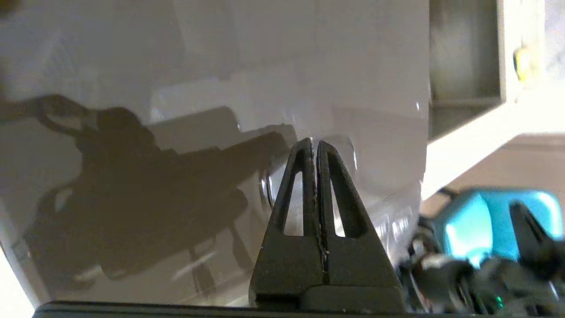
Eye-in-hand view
Q1. Give an estimate of the distance between the point at column 543, row 245 and the point at column 532, row 226. Answer in m. Format: JSON
A1. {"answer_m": 0.025}

Q2. Report the depth value at the point at column 543, row 245. Answer in m. Format: JSON
A2. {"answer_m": 0.355}

Q3. How much distance separates the camera from the point at column 532, row 226 (m)? Format: JSON
A3. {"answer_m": 0.365}

Q4. In this photo, does the point at column 529, row 225 lie less than 0.6m from the point the shot was taken from? Format: JSON
A4. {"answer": true}

